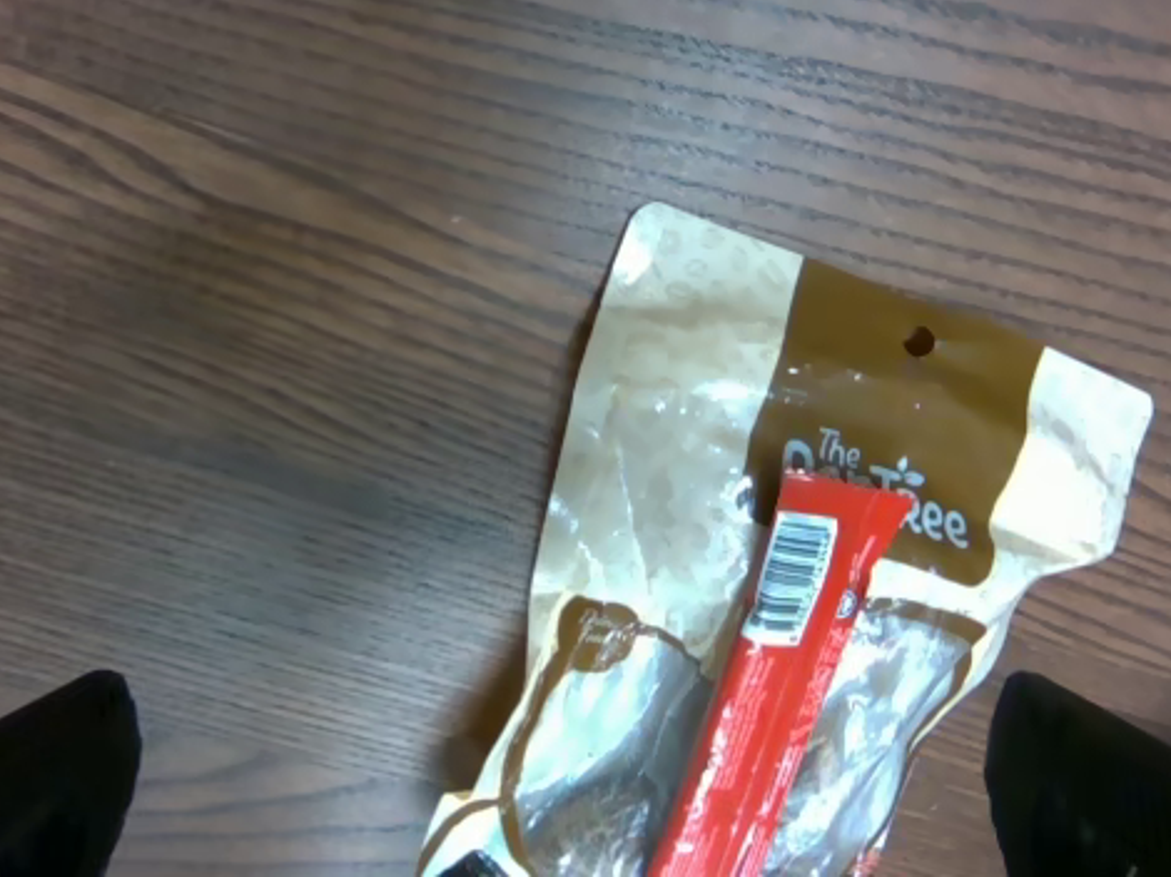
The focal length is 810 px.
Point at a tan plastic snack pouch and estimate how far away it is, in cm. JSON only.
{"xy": [766, 365], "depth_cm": 19.8}
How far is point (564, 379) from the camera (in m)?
0.207
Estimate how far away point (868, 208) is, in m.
0.198
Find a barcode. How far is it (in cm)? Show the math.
Pixel: (805, 531)
Opposite edges: (772, 643), (810, 517)
Size in pixels = sqrt((810 - 772)^2 + (643 - 517)^2) = 132 px
Physical size ≈ 3.2 cm
Distance from the camera = focal length * physical size / size in pixels = 810 * 3.2 / 132 = 19.6 cm
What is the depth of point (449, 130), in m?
0.186
